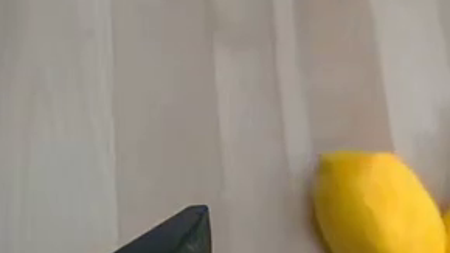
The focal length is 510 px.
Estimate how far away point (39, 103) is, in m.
0.216
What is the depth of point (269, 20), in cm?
26.5
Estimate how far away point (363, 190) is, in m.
0.216
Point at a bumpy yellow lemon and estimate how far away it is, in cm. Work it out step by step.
Location: (376, 210)
Edge pixels: (317, 219), (439, 219)
Apparent size = 439 - 317 = 122 px
Real size ≈ 5.4 cm
Distance from the camera = focal length · real size / apparent size = 510 · 5.4 / 122 = 22.6 cm
